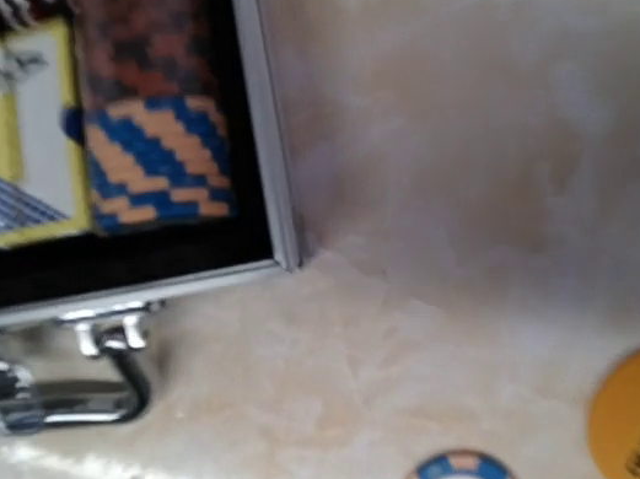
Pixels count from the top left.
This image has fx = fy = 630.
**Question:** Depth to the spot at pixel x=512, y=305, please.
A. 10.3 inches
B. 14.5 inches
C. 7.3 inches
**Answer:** C

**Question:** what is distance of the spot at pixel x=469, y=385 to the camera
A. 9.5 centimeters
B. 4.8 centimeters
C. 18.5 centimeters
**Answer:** C

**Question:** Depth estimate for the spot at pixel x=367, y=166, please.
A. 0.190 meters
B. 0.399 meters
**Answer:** A

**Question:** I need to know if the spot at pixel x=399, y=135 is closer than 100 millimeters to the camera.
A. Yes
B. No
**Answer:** B

